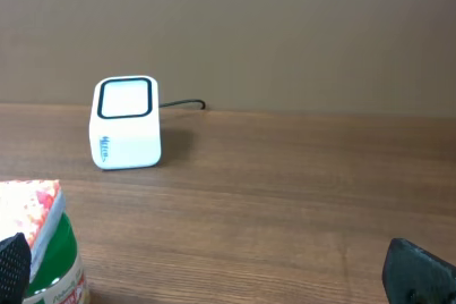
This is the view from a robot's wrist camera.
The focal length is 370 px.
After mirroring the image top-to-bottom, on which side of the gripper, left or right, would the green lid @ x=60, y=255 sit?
left
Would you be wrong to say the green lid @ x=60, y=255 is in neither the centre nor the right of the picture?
no
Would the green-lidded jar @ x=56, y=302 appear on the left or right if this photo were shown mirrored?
right
